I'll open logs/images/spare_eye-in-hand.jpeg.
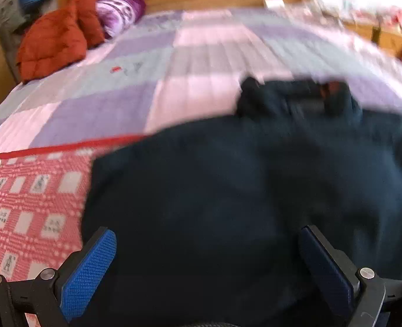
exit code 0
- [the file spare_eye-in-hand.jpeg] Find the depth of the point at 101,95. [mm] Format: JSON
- {"result_mm": 343}
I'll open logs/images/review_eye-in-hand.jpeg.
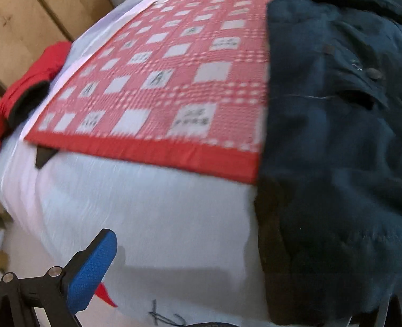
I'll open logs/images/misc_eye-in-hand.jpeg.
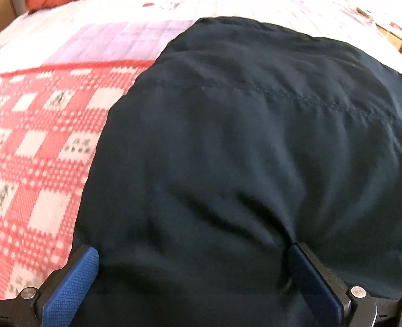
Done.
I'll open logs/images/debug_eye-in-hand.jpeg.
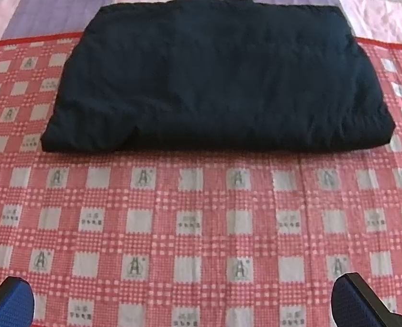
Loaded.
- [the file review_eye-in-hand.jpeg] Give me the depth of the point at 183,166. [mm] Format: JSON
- {"result_mm": 129}
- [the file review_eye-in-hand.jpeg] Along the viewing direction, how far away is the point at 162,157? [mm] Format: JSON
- {"result_mm": 136}
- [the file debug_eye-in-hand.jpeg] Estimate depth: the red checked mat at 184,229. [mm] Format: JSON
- {"result_mm": 441}
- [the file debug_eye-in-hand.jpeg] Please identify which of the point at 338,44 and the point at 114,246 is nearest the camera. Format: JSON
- {"result": "point at 114,246"}
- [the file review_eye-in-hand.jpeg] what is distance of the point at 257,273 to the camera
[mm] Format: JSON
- {"result_mm": 86}
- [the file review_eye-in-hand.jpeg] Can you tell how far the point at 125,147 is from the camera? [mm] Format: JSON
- {"result_mm": 150}
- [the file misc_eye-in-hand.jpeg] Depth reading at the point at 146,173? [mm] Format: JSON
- {"result_mm": 114}
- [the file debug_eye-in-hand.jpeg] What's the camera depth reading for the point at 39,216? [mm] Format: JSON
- {"result_mm": 439}
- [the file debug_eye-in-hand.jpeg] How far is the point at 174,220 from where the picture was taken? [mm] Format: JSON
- {"result_mm": 447}
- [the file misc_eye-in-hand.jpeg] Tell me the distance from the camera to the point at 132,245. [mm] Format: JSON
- {"result_mm": 101}
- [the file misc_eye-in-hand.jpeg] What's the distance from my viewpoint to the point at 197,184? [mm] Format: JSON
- {"result_mm": 113}
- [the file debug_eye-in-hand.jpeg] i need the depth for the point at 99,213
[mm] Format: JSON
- {"result_mm": 447}
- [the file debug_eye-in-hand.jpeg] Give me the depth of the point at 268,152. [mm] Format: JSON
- {"result_mm": 498}
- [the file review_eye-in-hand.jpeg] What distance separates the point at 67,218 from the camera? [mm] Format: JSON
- {"result_mm": 129}
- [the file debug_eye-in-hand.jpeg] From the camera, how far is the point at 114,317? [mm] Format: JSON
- {"result_mm": 378}
